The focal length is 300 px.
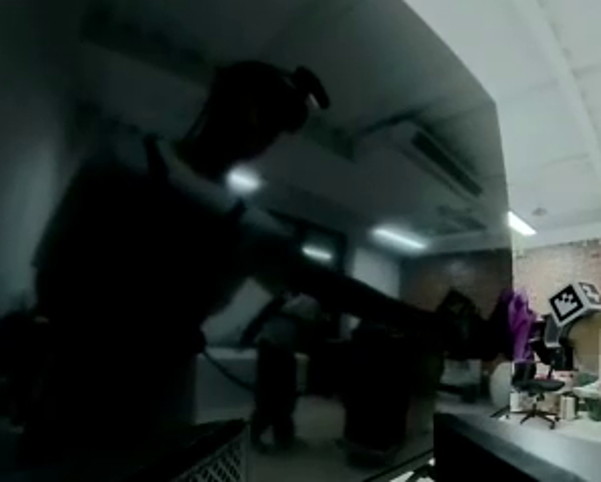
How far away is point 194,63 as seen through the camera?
0.789ft

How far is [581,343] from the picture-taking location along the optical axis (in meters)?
0.330

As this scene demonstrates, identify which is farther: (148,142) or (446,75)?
(446,75)

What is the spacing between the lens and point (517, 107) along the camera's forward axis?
2.010 m

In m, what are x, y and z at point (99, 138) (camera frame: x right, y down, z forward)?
(-0.138, -0.071, 0.193)

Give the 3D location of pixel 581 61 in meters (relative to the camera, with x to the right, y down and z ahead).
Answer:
(1.802, -1.270, 1.371)

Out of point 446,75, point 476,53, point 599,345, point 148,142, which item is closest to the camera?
point 148,142

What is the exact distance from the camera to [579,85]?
1.550 m

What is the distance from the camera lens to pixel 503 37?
1475 millimetres

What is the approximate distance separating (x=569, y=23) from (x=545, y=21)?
157mm

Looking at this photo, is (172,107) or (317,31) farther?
(317,31)

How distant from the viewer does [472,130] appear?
557 millimetres

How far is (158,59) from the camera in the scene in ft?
0.730

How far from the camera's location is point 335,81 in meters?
0.337

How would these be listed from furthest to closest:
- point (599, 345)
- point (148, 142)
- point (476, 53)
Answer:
point (476, 53), point (599, 345), point (148, 142)

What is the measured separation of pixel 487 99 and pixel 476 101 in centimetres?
9.7

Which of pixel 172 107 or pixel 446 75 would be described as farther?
pixel 446 75

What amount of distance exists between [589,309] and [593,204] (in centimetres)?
433.7

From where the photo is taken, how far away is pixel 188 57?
0.238 meters

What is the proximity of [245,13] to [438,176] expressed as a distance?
0.347 meters

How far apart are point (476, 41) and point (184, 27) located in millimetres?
2100

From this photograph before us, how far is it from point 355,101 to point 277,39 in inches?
4.59

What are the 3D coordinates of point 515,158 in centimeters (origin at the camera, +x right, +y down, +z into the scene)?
(213.0, -88.6, 258.4)
